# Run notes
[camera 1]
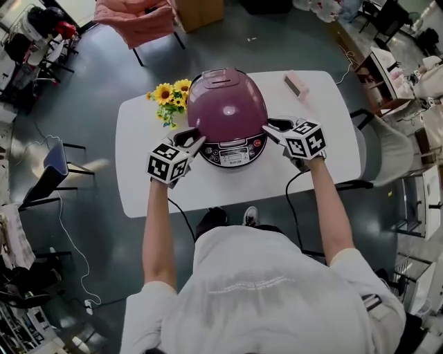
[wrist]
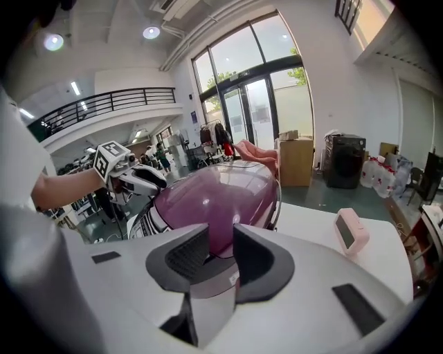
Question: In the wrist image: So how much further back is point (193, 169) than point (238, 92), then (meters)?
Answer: 1.42 meters

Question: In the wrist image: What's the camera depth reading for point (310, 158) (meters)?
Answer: 1.37 meters

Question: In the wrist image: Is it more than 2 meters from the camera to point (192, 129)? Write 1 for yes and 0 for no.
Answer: 1

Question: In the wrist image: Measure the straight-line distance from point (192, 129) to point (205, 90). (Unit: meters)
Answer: 1.59 meters

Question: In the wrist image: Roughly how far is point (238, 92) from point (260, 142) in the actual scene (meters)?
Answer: 1.66 meters

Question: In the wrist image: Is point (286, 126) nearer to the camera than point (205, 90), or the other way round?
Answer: point (286, 126)

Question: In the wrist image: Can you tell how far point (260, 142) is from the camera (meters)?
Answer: 2.98 meters

